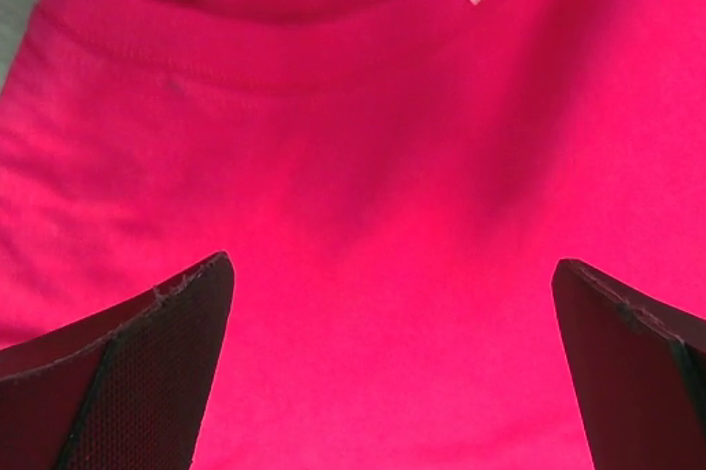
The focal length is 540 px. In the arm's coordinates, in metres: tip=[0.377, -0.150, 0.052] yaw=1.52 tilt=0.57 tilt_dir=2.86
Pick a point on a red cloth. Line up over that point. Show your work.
Red cloth: pixel (248, 78)
Going straight down, the gripper lands at: (383, 229)
Gap right in the picture ≈ -0.041 m
Gap up in the picture ≈ 0.049 m
Picture right, in the arm's axes = (cos(yaw), sin(yaw)) = (cos(1.52), sin(1.52)) = (0.051, 0.999)
Picture up, in the arm's axes = (-sin(yaw), cos(yaw)) = (-0.999, 0.051)
Move = gap right · picture right + gap up · picture up = -0.041 · (0.051, 0.999) + 0.049 · (-0.999, 0.051) = (-0.051, -0.038) m
Target = tip + move = (0.377, -0.150) + (-0.051, -0.038) = (0.326, -0.188) m
Length of the move = √((-0.051)² + (-0.038)²) = 0.064 m
Lined up already (within 0.02 m)? 0.064 ≥ 0.02, so no
